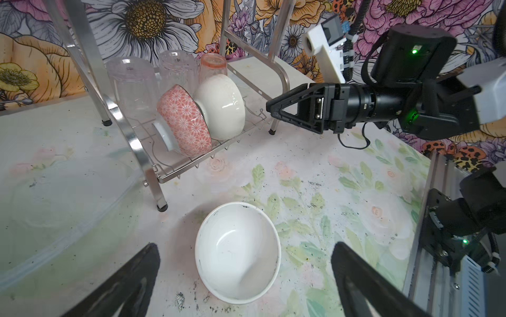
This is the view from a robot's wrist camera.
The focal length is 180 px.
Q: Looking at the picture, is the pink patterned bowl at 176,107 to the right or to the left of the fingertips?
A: left
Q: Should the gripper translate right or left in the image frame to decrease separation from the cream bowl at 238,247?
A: left
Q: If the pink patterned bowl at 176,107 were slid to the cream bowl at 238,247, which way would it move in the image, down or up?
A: down
